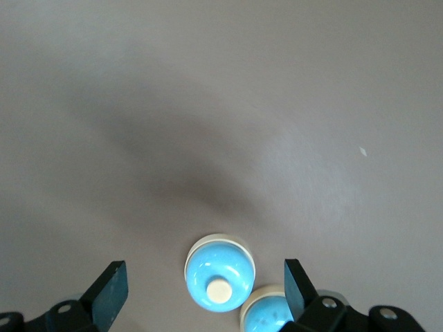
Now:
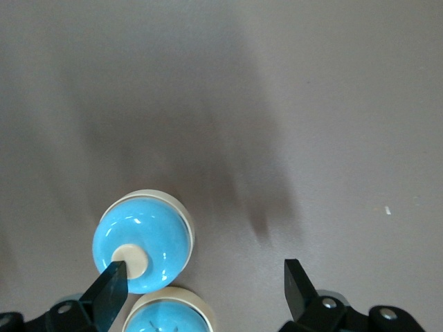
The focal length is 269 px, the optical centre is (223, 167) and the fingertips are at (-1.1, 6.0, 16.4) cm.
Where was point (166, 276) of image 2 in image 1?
[247, 285]
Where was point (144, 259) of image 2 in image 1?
[227, 284]
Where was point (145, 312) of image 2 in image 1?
[250, 315]
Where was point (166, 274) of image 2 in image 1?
[246, 284]
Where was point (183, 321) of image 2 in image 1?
[276, 307]
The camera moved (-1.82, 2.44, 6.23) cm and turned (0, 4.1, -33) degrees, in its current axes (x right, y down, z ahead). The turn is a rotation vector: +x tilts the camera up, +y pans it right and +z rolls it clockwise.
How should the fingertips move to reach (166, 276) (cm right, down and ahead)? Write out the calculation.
Match in image 1: (247, 285)
Lens distortion: small
Without the rotation = (247, 285) rotated by (0, -4.1, 33) degrees = (160, 274)
Parallax in x = 160 - 166 = -6 px, too small to triangulate
Depth by eye ≈ 15.5 cm
Right of the camera = (x - centre x) × depth / focal length = (166 - 223) × 15.5 / 269 = -3.3 cm
Down from the camera = (y - centre y) × depth / focal length = (276 - 167) × 15.5 / 269 = 6.3 cm
From the fingertips = (right, down, depth) - fingertips = (-3.3, 6.3, 15.5) - (-1.1, 6.0, 16.4) = (-2.2, 0.3, -0.9) cm
Between the fingers? maybe
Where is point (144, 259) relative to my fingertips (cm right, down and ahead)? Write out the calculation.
Match in image 1: (227, 284)
Lens distortion: small
Without the rotation = (227, 284) rotated by (0, -4.1, 33) degrees = (144, 263)
Parallax in y = 263 - 259 = 4 px, too small to triangulate
Depth by eye ≈ 14.5 cm
Right of the camera = (x - centre x) × depth / focal length = (144 - 223) × 14.5 / 269 = -4.3 cm
Down from the camera = (y - centre y) × depth / focal length = (259 - 167) × 14.5 / 269 = 5.0 cm
From the fingertips = (right, down, depth) - fingertips = (-4.3, 5.0, 14.5) - (-1.1, 6.0, 16.4) = (-3.2, -1.0, -1.9) cm
Between the fingers? maybe
